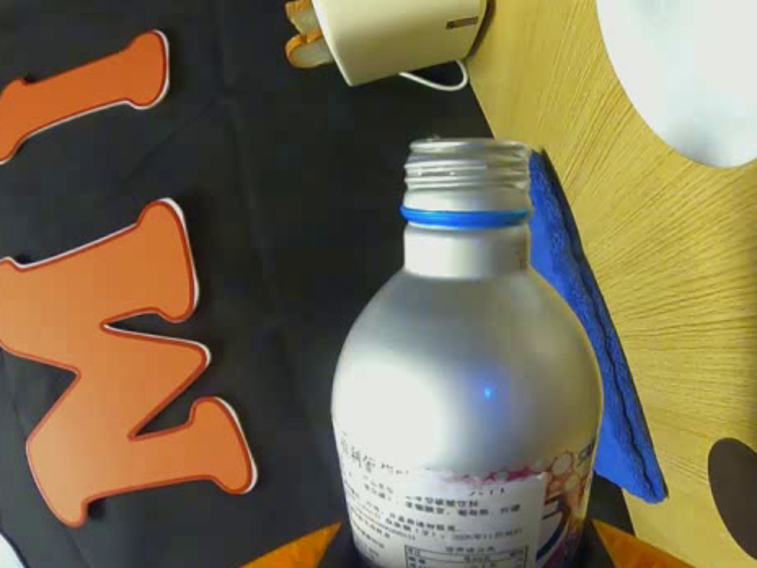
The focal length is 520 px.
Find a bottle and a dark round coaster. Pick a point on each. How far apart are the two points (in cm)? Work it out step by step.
Bottle: pixel (469, 384), depth ≈ 9.0 cm
Dark round coaster: pixel (744, 514), depth ≈ 24.5 cm
Difference in the image plane ≈ 19.5 cm
Depth difference = 24.5 − 9.0 = 15.5 cm
Distance = √(difference in the image plane² + depth difference²) = √(19.5² + 15.5²) = 24.9 cm
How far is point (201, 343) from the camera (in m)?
0.488
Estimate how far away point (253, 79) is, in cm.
50.0
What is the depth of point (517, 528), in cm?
9.6
